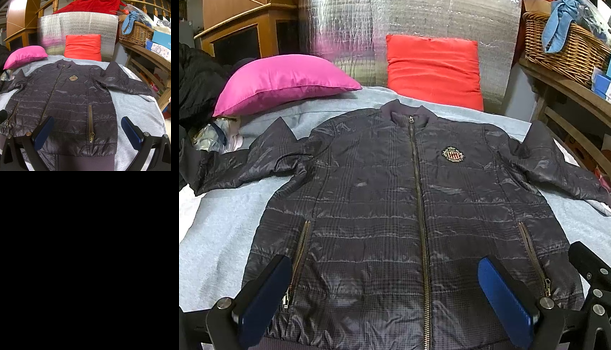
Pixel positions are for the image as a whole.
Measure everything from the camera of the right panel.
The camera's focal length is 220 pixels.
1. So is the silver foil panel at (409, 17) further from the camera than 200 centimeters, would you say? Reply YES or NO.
NO
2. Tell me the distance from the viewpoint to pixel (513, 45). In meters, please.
0.863 meters
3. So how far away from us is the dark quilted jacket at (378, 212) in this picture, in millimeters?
311 millimeters
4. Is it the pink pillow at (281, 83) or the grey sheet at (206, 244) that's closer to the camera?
The grey sheet
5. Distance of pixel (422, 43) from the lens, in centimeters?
87.2 centimeters
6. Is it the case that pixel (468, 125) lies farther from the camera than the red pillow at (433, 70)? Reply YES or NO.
NO
